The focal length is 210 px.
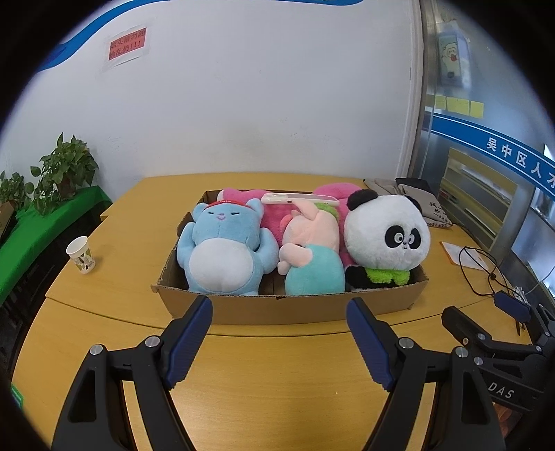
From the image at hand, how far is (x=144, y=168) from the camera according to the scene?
86.4 cm

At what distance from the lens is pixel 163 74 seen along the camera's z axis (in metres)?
0.619

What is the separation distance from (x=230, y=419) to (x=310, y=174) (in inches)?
37.65

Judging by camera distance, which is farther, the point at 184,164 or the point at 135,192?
the point at 184,164

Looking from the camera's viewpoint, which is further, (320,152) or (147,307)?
(320,152)

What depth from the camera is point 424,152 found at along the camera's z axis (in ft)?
2.803

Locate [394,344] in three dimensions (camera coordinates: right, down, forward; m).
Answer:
(0.050, 0.045, 0.073)

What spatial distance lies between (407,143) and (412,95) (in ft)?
0.875

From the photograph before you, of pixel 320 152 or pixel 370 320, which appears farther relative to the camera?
pixel 320 152

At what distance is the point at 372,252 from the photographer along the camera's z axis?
300 millimetres

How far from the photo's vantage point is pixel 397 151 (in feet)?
2.951

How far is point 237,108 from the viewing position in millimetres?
765

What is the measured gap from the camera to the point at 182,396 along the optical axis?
0.695ft

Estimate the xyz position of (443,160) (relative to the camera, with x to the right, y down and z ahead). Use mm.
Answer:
(795, -381, 747)

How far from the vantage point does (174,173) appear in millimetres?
905

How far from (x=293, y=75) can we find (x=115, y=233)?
2.912 ft

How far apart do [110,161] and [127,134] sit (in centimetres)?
18.7
